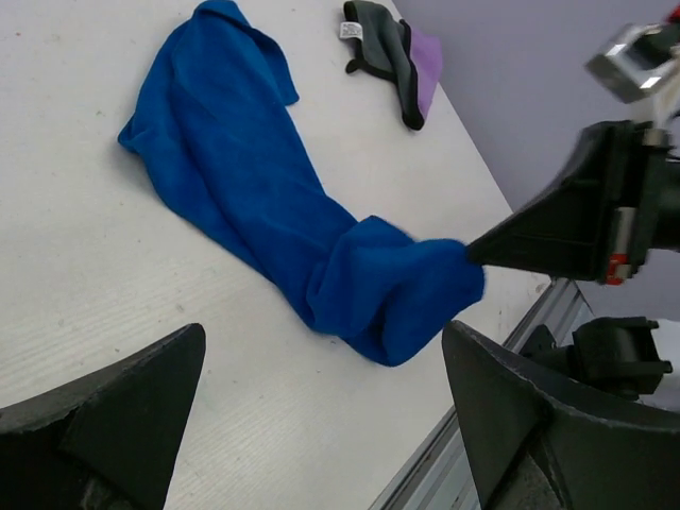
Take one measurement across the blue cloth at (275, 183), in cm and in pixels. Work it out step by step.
Actual span ~ 33.4 cm
Edges: (157, 55), (425, 345)
Span in pixels = sqrt((425 - 157)**2 + (345 - 55)**2) = 395 px
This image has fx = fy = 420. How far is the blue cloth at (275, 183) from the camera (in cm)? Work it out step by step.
Distance from the camera = focal length * actual span / span in pixels = 420 * 33.4 / 395 = 35.5 cm
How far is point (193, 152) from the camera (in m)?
0.341
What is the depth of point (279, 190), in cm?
39.1
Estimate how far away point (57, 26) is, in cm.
32.0
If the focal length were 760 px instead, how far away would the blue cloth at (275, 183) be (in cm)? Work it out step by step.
Distance from the camera = focal length * actual span / span in pixels = 760 * 33.4 / 395 = 64.3 cm
